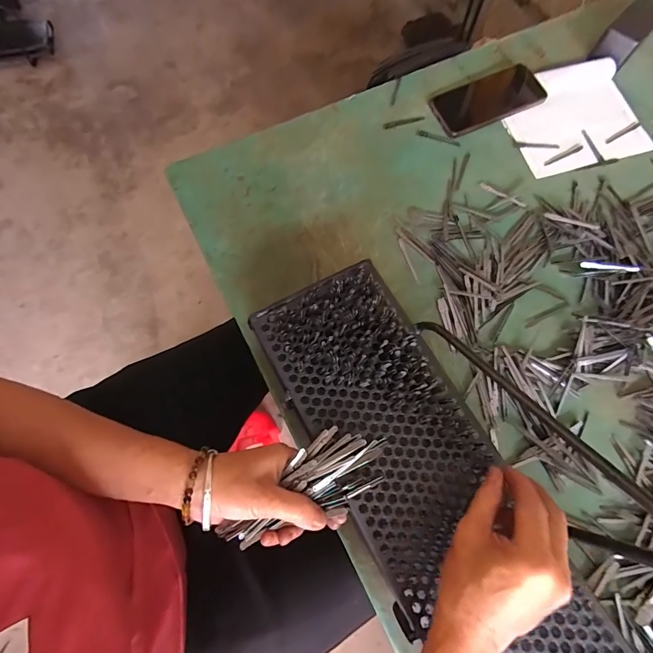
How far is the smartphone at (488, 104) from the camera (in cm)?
54.8
